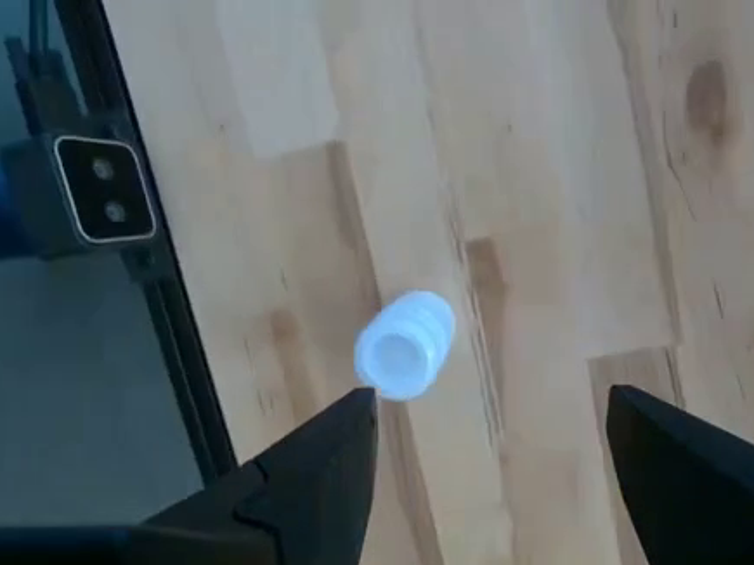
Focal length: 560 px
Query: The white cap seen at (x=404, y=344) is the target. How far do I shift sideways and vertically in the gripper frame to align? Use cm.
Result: 2.6 centimetres to the left and 2.5 centimetres down
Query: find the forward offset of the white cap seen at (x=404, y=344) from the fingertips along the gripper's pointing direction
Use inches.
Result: about 3.4 inches
